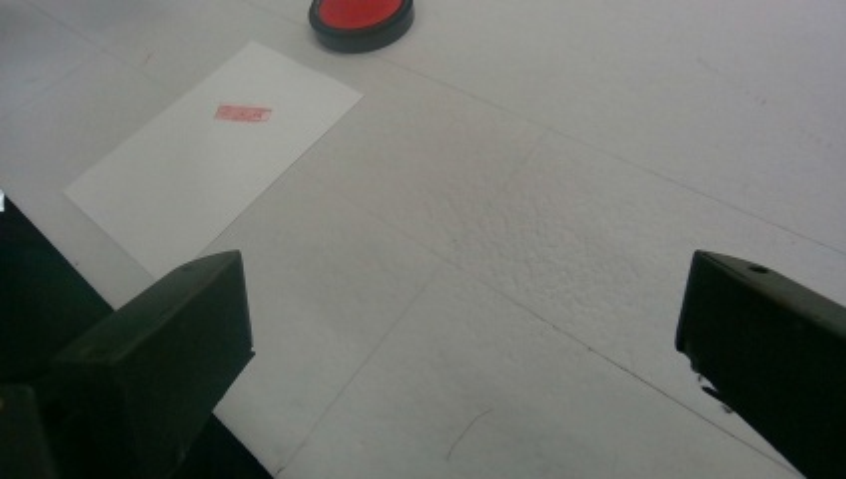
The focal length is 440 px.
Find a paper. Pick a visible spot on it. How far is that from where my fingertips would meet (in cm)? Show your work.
Where the fingertips would meet: at (456, 264), depth ~ 11.2 cm
Paper: at (166, 192), depth ~ 23.4 cm
Ahead = object depth - fingertip depth = 23.4 - 11.2 = 12.2 cm
Right of the fingertips ~ -14.8 cm
Down from the fingertips ~ -3.2 cm
Straight-line distance = sqrt(ahead**2 + right**2 + down**2) = sqrt(12.2**2 + (-14.8)**2 + (-3.2)**2) = 19.4 cm
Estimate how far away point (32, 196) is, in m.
0.24
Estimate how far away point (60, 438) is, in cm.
5.3
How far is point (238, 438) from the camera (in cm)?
16.7
